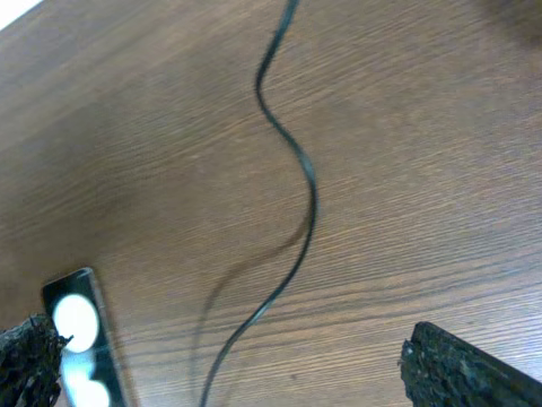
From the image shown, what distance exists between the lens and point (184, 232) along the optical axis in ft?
1.066

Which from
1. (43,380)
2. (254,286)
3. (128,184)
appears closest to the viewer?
(43,380)

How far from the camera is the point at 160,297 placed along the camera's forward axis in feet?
1.073

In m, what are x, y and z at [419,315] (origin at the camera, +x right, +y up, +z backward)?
(0.104, -0.079, -0.269)

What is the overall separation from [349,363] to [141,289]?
191 millimetres

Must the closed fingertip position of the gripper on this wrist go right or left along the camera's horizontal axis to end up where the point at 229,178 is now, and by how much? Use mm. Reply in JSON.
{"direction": "left", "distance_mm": 27}

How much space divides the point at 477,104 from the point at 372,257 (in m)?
0.129

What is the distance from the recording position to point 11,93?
0.403 metres

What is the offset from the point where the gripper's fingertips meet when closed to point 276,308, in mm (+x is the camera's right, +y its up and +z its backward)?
(13, -50, -203)

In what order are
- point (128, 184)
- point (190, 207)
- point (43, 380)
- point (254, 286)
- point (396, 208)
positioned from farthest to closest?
point (128, 184) → point (190, 207) → point (254, 286) → point (396, 208) → point (43, 380)

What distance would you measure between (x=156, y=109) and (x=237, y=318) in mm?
207

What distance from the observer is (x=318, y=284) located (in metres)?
0.289

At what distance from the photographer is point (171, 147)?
335 millimetres

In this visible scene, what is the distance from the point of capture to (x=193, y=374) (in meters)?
0.313

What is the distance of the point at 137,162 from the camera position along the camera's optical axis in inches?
13.57

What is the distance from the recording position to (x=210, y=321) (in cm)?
31.2

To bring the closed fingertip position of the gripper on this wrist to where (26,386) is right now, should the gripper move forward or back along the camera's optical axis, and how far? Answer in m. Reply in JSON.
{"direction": "back", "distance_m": 0.018}

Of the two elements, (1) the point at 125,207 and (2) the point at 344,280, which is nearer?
(2) the point at 344,280

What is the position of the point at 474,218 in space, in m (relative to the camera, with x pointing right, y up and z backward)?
(0.138, -0.010, -0.264)

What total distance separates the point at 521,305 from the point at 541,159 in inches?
3.78

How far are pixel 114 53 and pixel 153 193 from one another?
0.512ft

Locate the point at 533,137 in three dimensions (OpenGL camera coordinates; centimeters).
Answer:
(17.3, 4.4, -25.8)

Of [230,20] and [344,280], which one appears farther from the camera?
[230,20]

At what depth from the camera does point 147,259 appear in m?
0.334

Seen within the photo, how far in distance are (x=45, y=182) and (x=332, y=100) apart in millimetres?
310

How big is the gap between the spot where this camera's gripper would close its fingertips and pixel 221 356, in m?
0.235

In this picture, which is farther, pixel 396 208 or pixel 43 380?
pixel 396 208
